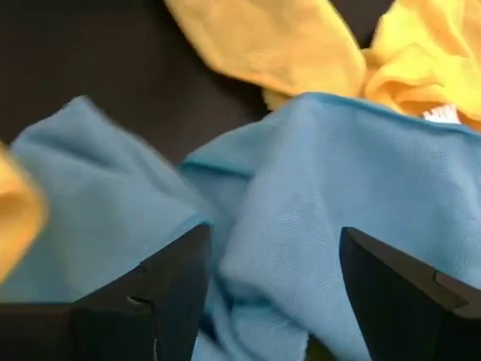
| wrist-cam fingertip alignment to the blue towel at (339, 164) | right 1.5 inches and up 0.1 inches |
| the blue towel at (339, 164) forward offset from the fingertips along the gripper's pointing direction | 2.9 inches |
